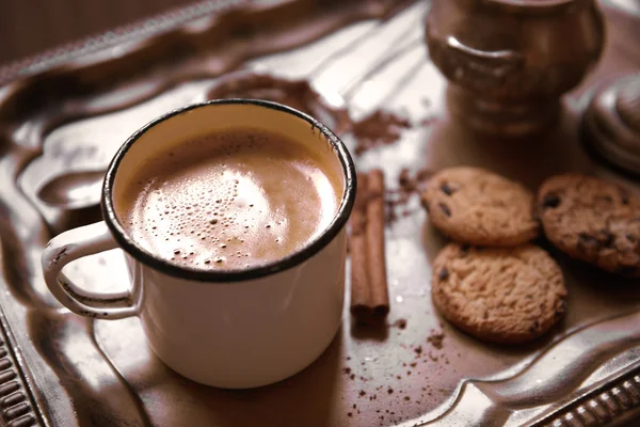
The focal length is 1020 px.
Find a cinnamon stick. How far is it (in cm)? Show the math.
Position in the image: (368, 251)
Edge pixels: (368, 322), (371, 171)
Apparent size = √((371 - 368)² + (322 - 171)²) = 151 px
True size ≈ 5.8 cm
Depth = focal length × true size / apparent size = 1020 × 5.8 / 151 = 39.2 cm
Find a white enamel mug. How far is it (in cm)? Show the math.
Position in the image: (219, 302)
Edge pixels: (101, 198), (334, 332)
Apparent size = √((334 - 101)² + (332 - 198)²) = 269 px
True size ≈ 8.6 cm
Depth = focal length × true size / apparent size = 1020 × 8.6 / 269 = 32.6 cm
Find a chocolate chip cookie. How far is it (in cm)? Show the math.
Position in the image: (498, 291)
Edge pixels: (432, 280), (564, 302)
Apparent size = √((564 - 432)² + (302 - 280)²) = 134 px
True size ≈ 4.9 cm
Depth = focal length × true size / apparent size = 1020 × 4.9 / 134 = 37.3 cm
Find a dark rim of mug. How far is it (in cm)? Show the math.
Position in the image: (248, 271)
Edge pixels: (105, 220), (354, 188)
Apparent size = √((354 - 105)² + (220 - 188)²) = 251 px
True size ≈ 7.7 cm
Depth = focal length × true size / apparent size = 1020 × 7.7 / 251 = 31.3 cm
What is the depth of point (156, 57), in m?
0.47
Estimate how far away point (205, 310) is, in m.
0.31
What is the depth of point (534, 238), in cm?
38.7
